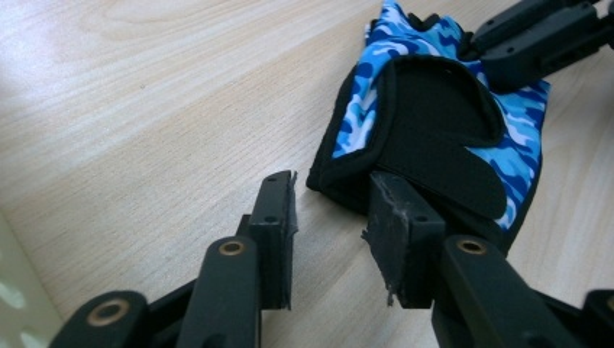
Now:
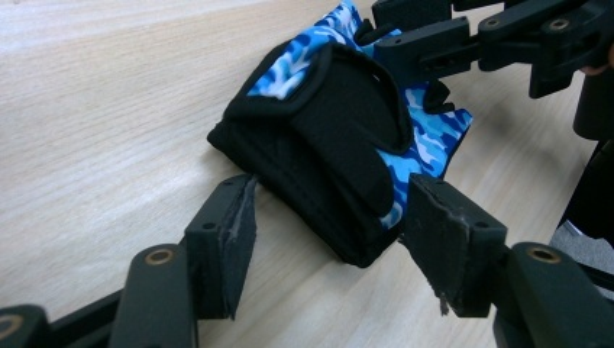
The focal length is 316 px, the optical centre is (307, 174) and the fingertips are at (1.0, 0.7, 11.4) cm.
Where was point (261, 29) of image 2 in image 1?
[331, 55]
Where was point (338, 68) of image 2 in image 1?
[405, 81]
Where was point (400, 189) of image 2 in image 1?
[510, 183]
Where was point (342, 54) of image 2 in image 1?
[406, 63]
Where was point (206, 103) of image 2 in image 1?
[301, 135]
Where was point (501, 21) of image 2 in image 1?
out of view
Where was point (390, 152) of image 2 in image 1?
[485, 147]
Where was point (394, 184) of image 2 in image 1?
[503, 180]
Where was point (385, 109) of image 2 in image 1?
[464, 102]
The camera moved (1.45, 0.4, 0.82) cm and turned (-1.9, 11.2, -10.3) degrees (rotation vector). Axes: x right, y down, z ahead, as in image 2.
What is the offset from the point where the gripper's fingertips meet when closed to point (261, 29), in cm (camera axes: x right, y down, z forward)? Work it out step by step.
In image 1: (331, 55)
Lens distortion: small
With the camera's turn undone = (331, 55) rotated by (1.9, -11.2, 10.3) degrees = (291, 44)
Disparity in x = 291 - 261 = 30 px
Pixels from centre = 291 - 307 = -16 px
Depth = (focal length * move right - pixels from centre * move ahead) / disparity = (316 * 1.45 - (-16) * 0.82) / 30 = (458.2 - (-13.12)) / 30 = 471.32 / 30 = 15.7 cm
Right of the camera = (x - centre x) * depth / focal length = (261 - 307) * 15.7 / 316 = -2.3 cm
Down from the camera = (y - centre y) * depth / focal length = (29 - 174) * 15.7 / 316 = -7.2 cm
Offset = (right, down, depth) - fingertips = (-2.3, -7.2, 15.7) - (1.0, 0.7, 11.4) = (-3.3, -7.9, 4.3) cm
Between the fingers? no
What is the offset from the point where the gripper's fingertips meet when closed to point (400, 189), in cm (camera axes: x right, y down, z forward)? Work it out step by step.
In image 1: (510, 183)
Lens distortion: small
With the camera's turn undone = (510, 183) rotated by (1.9, -11.2, 10.3) degrees = (428, 200)
Disparity in x = 428 - 400 = 28 px
Pixels from centre = 428 - 307 = 121 px
Depth = (focal length * move right - pixels from centre * move ahead) / disparity = (316 * 1.45 - 121 * 0.82) / 28 = (458.2 - 99.22) / 28 = 358.98 / 28 = 12.8 cm
Right of the camera = (x - centre x) * depth / focal length = (400 - 307) * 12.8 / 316 = 3.8 cm
Down from the camera = (y - centre y) * depth / focal length = (189 - 174) * 12.8 / 316 = 0.6 cm
Offset = (right, down, depth) - fingertips = (3.8, 0.6, 12.8) - (1.0, 0.7, 11.4) = (2.8, -0.1, 1.4) cm
Between the fingers? maybe
